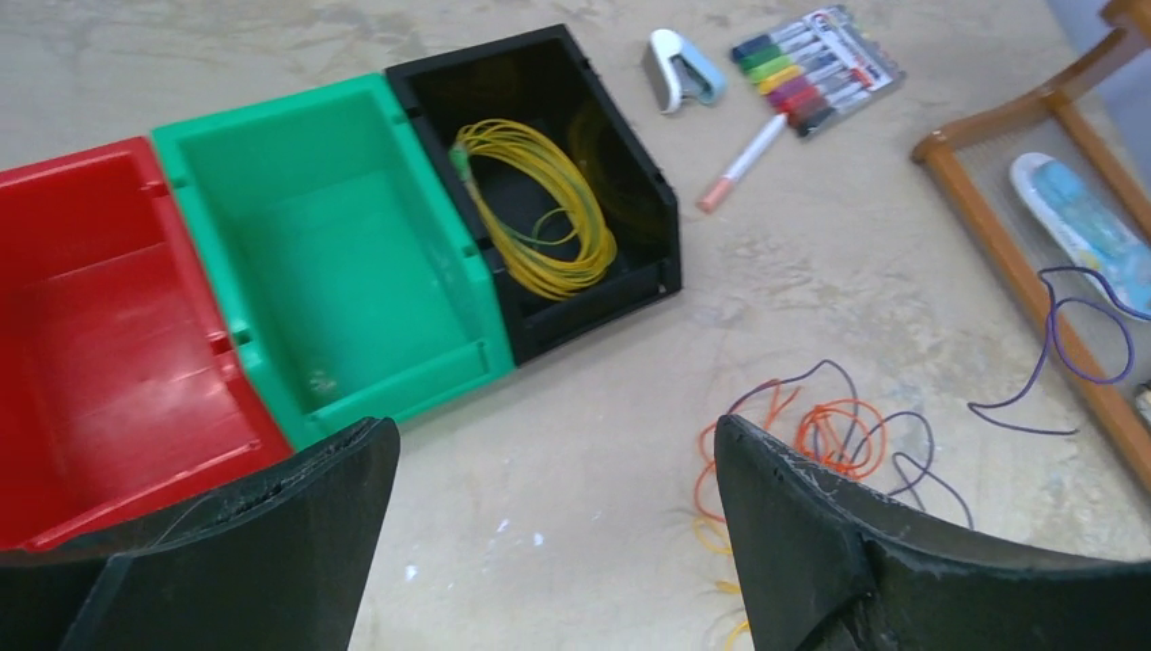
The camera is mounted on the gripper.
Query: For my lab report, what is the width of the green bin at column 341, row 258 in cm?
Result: 12.0 centimeters
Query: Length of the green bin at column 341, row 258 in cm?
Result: 18.3 centimeters
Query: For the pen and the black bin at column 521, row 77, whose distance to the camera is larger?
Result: the pen
